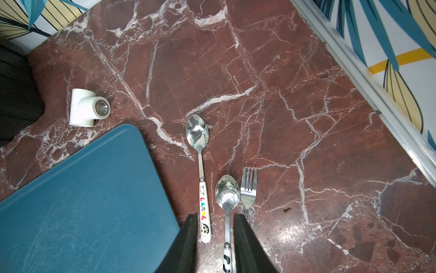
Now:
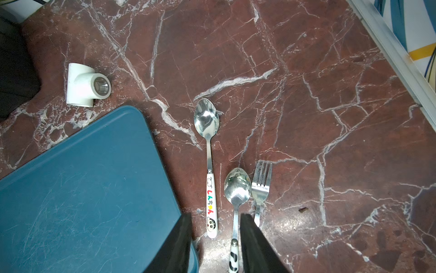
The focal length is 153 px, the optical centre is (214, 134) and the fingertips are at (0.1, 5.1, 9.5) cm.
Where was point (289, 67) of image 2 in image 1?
[267, 85]
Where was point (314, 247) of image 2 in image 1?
[299, 245]
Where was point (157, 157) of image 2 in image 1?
[153, 170]
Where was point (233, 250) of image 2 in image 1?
[226, 253]
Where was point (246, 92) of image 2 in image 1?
[231, 107]
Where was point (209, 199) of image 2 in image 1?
[202, 206]
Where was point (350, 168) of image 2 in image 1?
[324, 170]
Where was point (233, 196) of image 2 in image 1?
[224, 202]
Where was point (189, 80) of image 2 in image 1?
[180, 99]
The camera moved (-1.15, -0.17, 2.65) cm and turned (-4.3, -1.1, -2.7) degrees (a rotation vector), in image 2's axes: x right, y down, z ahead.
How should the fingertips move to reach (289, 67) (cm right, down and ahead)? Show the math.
Match in image 1: (267, 85)
Lens distortion: small
Without the rotation = (267, 85) rotated by (4.3, 1.1, 2.7) degrees = (274, 74)
Shift in x = 274 - 289 = -15 px
Pixels from centre = 274 - 214 = 60 px
Depth = (focal length * move right - pixels from centre * move ahead) / shift = (153 * (-1.15) - 60 * 2.65) / (-15) = (-175.95 - 159) / (-15) = -334.95 / (-15) = 22.3 cm
Right of the camera ~ 10.9 cm
Down from the camera ~ -9.1 cm
From the fingertips = (right, down, depth) - fingertips = (10.9, -9.1, 22.3) - (0.1, 5.1, 9.5) = (10.8, -14.2, 12.8) cm
If I closed now, would that point be between the fingertips? no
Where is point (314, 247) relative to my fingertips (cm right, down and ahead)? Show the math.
Match in image 1: (299, 245)
Lens distortion: small
Without the rotation = (299, 245) rotated by (4.3, 1.1, 2.7) degrees = (294, 233)
Shift in x = 294 - 314 = -20 px
Pixels from centre = 294 - 214 = 80 px
Depth = (focal length * move right - pixels from centre * move ahead) / shift = (153 * (-1.15) - 80 * 2.65) / (-20) = (-175.95 - 212) / (-20) = -387.95 / (-20) = 19.4 cm
Right of the camera ~ 12.7 cm
Down from the camera ~ 13.4 cm
From the fingertips = (right, down, depth) - fingertips = (12.7, 13.4, 19.4) - (0.1, 5.1, 9.5) = (12.6, 8.3, 9.9) cm
If I closed now, would that point be between the fingertips? no
